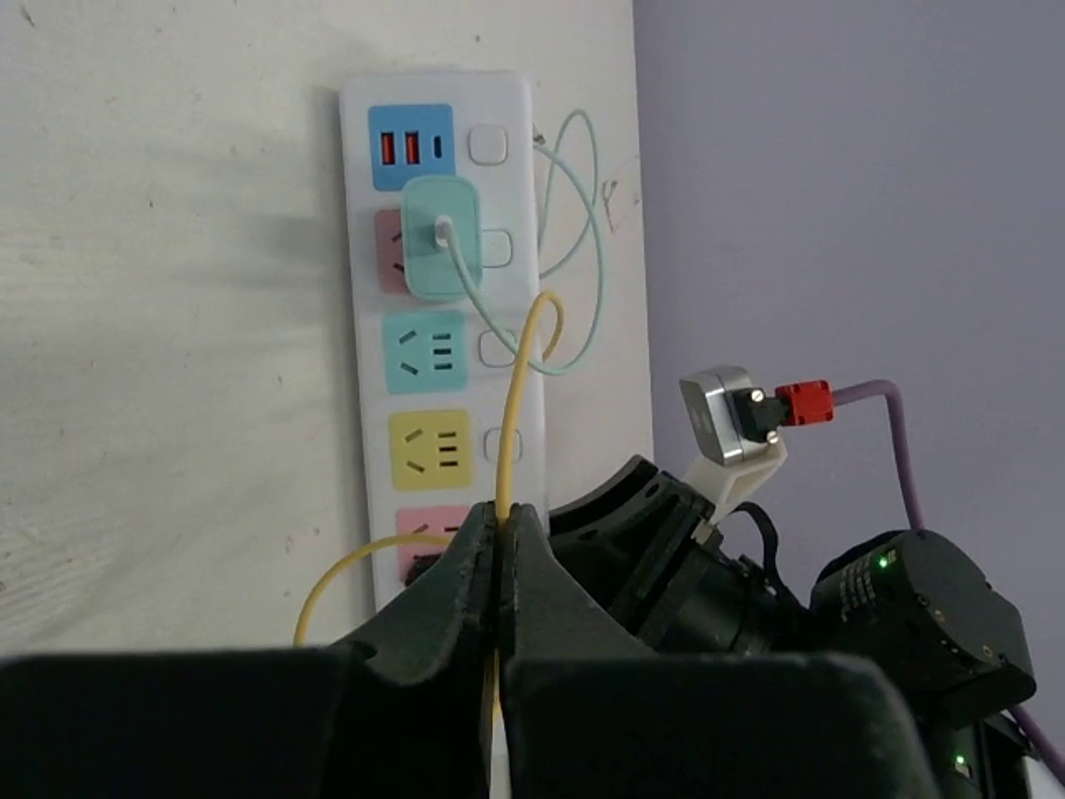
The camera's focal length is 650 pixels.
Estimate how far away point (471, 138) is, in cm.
26.2
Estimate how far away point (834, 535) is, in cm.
67.0
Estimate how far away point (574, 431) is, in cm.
50.4
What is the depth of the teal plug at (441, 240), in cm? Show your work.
Physical size: about 4.7 cm
Edge pixels: (439, 176), (444, 301)
Size in the image = sqrt((444 - 439)^2 + (301 - 176)^2) = 125 px
Depth = focal length * physical size / size in the image = 650 * 4.7 / 125 = 24.4 cm
